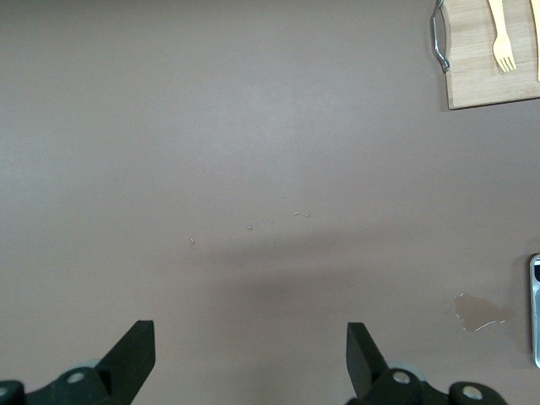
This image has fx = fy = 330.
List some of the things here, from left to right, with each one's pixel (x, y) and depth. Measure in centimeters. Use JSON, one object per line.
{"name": "wooden cutting board", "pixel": [474, 78], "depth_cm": 51.3}
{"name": "brown liquid spill", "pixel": [476, 314], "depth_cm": 56.5}
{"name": "wooden fork", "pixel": [502, 51], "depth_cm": 50.4}

